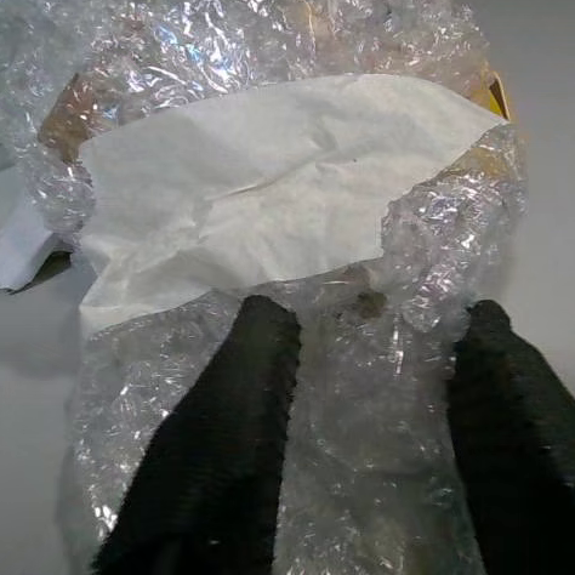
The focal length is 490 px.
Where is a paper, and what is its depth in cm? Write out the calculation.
Pixel: (252, 187)
Edges: (83, 234), (502, 123)
Size in the image = √((502 − 83)² + (234 − 123)²) = 433 px
True size ≈ 10.3 cm
Depth = focal length × true size ÷ size in the image = 490 × 10.3 ÷ 433 = 11.7 cm
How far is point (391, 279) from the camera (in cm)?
9.4
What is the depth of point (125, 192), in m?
0.114
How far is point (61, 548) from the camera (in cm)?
8.9
